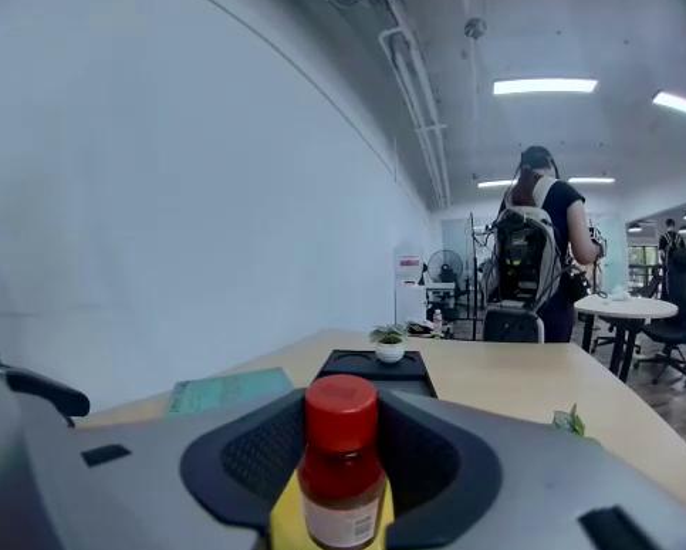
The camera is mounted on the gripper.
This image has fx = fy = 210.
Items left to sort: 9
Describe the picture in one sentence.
A gripper holds a red-capped bottle over a light wooden table with a small potted plant on a black tray, while a person wearing a backpack stands in the room behind.

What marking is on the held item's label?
The label has a barcode on it.

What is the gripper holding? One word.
Bottle

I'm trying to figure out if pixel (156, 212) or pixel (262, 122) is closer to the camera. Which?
pixel (156, 212)

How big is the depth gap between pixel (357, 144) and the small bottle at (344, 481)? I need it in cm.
153.5

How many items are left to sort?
There are 9 items left to sort.

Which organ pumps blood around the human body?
The heart

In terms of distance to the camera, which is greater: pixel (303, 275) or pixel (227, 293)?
pixel (303, 275)

